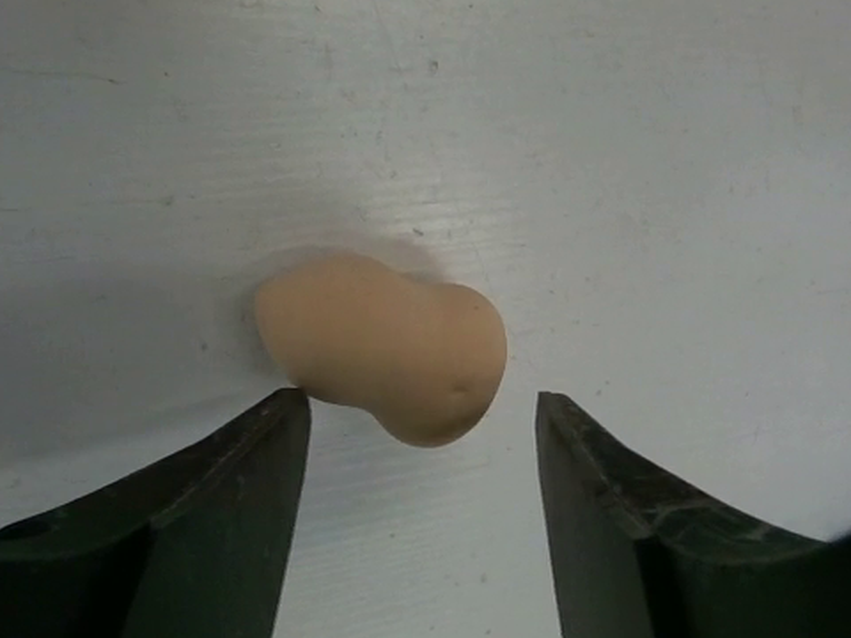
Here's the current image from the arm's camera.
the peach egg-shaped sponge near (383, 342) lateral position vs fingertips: 0.3 inches to the left
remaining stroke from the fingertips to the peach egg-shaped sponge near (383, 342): 0.2 inches
